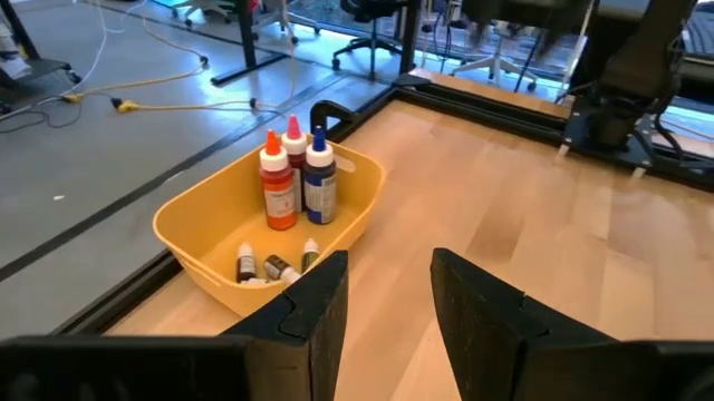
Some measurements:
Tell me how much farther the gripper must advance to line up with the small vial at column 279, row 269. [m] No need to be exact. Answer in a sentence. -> To be level with the small vial at column 279, row 269, the gripper must still advance 0.22 metres.
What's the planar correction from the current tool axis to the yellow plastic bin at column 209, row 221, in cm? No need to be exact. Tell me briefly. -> Shift 17 centimetres to the left and 9 centimetres down.
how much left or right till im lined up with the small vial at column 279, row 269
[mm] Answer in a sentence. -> The TCP must translate sideways to align with the small vial at column 279, row 269, by 91 millimetres to the left.
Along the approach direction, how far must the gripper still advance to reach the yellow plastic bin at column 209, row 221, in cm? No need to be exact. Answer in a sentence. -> Measured along the approach axis, the fingertips are short of the yellow plastic bin at column 209, row 221 by 25 centimetres.
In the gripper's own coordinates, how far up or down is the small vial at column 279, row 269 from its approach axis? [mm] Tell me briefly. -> The gripper should go 128 millimetres down.
